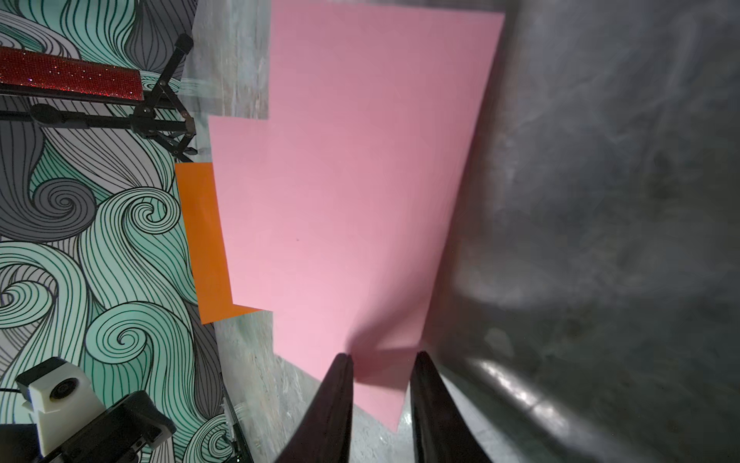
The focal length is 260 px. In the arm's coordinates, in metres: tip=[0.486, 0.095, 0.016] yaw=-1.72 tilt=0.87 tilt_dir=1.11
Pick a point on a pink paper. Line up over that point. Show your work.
Pink paper: at (337, 179)
Where the gripper would land: (394, 365)
Offset right in the picture ≈ -0.021 m
Offset up in the picture ≈ 0.066 m
Picture right, in the arm's axes = (cos(yaw), sin(yaw)) = (cos(-1.72), sin(-1.72)) = (-0.149, -0.989)
Picture up, in the arm's axes = (-sin(yaw), cos(yaw)) = (0.989, -0.149)
Move = offset right × picture right + offset up × picture up = -0.021 × (-0.149, -0.989) + 0.066 × (0.989, -0.149) = (0.068, 0.011) m
New position = tip + move = (0.486, 0.095) + (0.068, 0.011) = (0.554, 0.106) m
Distance to move = √(0.068² + 0.011²) = 0.069 m
Lined up already (within 0.02 m)? 0.069 ≥ 0.02, so no
